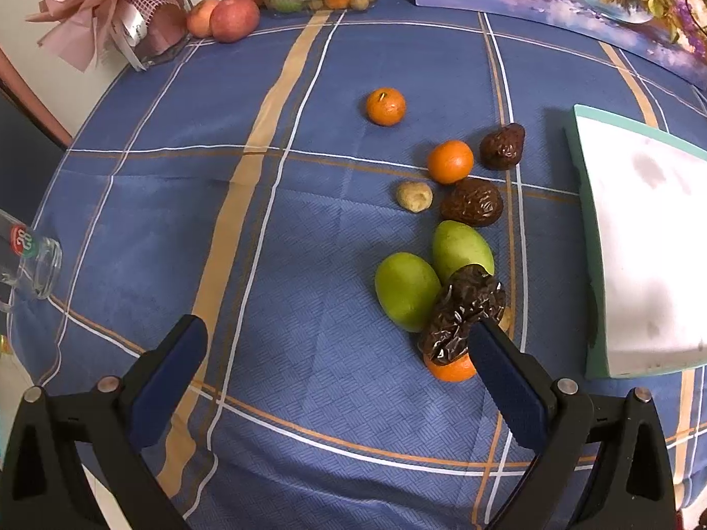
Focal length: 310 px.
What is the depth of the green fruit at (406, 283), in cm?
18.7
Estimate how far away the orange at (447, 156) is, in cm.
22.7
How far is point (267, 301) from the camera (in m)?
0.220
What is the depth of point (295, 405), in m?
0.185
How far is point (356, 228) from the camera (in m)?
0.232
